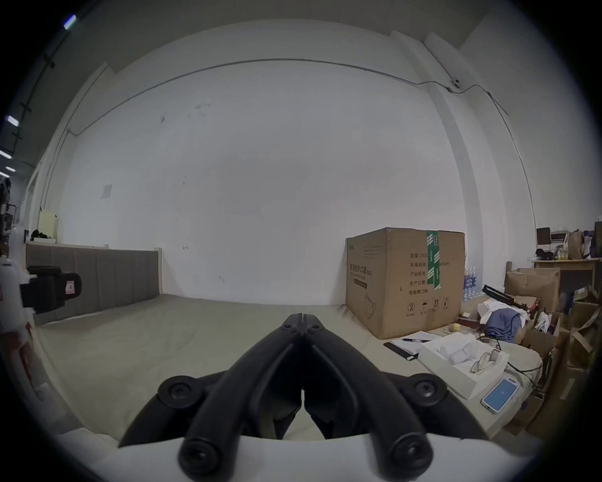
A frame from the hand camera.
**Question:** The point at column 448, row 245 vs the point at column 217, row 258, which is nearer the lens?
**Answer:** point at column 448, row 245

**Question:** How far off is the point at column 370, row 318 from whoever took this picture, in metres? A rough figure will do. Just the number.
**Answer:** 0.8

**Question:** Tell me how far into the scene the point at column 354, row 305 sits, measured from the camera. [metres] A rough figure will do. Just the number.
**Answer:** 1.1

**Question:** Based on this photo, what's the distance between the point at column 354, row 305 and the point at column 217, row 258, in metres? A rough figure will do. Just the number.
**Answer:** 1.0

